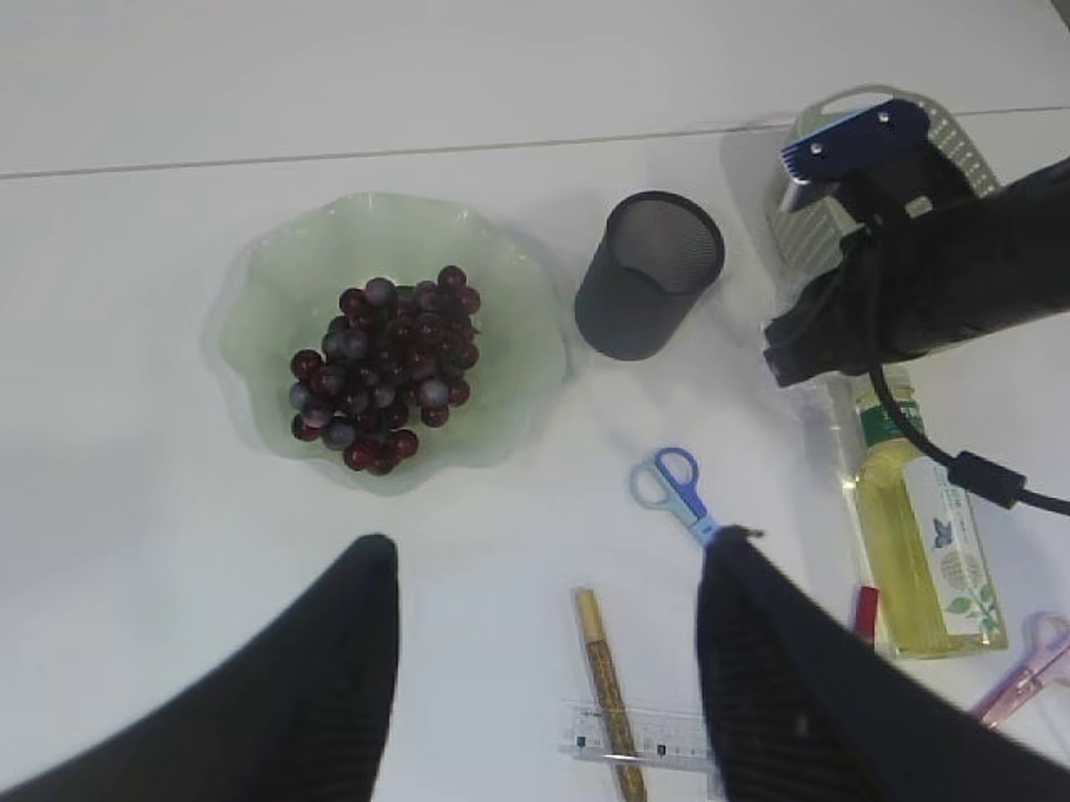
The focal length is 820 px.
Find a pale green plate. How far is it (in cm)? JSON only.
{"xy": [370, 234], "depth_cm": 59.0}
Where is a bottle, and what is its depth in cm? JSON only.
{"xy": [920, 530], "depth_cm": 55.2}
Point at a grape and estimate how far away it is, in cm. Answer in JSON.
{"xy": [306, 360], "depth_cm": 48.8}
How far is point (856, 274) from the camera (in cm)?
44.1
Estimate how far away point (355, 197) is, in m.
0.579
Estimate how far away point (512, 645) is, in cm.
52.4
